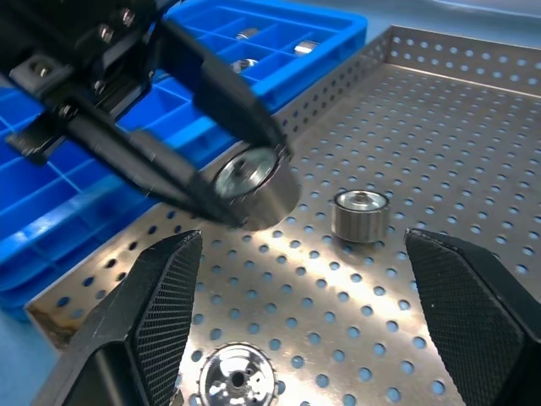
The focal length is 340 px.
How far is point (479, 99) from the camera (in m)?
0.334
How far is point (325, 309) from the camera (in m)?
0.197
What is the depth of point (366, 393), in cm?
16.5
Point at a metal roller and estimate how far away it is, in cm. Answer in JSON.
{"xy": [361, 211], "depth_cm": 20.5}
